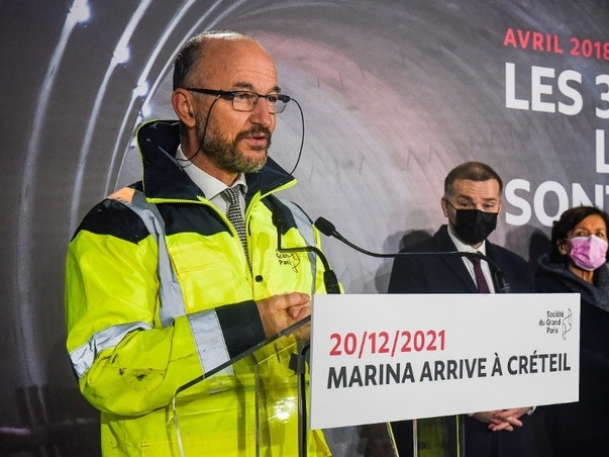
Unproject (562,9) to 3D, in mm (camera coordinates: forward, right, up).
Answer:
(3287, 1119, 950)

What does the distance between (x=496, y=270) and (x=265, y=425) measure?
2.00ft

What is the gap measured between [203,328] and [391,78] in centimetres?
181

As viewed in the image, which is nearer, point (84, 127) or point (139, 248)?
point (139, 248)

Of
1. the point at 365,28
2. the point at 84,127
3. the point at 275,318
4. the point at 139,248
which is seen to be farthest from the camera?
the point at 365,28

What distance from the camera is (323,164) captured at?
2776 mm

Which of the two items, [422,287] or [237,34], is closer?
[237,34]

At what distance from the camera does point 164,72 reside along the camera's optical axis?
253 centimetres

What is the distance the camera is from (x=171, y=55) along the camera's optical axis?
254cm

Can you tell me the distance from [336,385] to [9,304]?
4.95 feet

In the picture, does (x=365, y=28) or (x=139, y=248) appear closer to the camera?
(x=139, y=248)

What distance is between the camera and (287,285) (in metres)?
1.75

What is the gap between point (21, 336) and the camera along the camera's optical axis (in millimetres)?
2312

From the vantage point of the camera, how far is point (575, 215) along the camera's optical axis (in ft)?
10.4

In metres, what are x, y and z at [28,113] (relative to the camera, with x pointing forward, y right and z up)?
(2.34, -0.86, 0.36)

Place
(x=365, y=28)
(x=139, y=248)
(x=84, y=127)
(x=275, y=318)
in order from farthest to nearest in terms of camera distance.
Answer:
1. (x=365, y=28)
2. (x=84, y=127)
3. (x=139, y=248)
4. (x=275, y=318)

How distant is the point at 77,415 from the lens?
94.1 inches

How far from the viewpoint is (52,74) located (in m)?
2.37

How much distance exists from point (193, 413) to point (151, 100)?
153cm

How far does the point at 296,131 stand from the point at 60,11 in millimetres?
889

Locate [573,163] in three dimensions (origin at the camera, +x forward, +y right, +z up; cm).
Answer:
(327, 116, 28)

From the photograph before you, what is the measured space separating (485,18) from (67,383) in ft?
7.10

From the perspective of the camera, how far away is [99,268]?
60.7 inches
